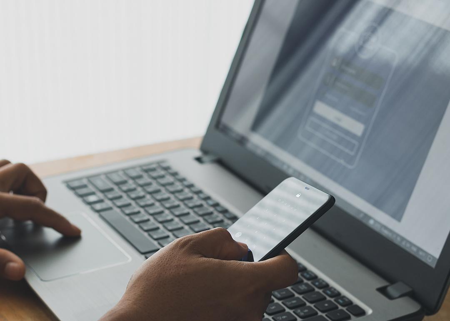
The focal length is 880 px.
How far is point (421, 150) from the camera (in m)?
0.79
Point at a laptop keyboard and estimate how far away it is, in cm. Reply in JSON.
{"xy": [191, 212], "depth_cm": 89.5}
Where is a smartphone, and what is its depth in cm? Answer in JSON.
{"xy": [280, 218], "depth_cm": 71.8}
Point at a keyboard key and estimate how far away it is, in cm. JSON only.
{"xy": [129, 231], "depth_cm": 85.1}
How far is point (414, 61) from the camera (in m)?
0.81
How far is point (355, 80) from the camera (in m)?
0.87
